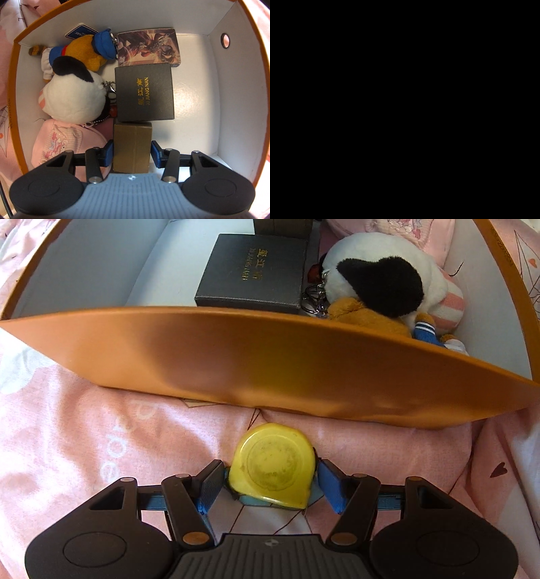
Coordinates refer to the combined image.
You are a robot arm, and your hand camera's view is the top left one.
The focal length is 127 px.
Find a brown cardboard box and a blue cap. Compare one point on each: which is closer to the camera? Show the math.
Brown cardboard box: at (132, 146), depth ≈ 11.9 cm
Blue cap: at (105, 45), depth ≈ 15.1 cm
Depths: 11.9 < 15.1
Answer: brown cardboard box
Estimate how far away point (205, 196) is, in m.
0.041
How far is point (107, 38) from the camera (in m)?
0.149
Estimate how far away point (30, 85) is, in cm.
15.1
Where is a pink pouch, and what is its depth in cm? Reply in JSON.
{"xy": [66, 143], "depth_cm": 15.2}
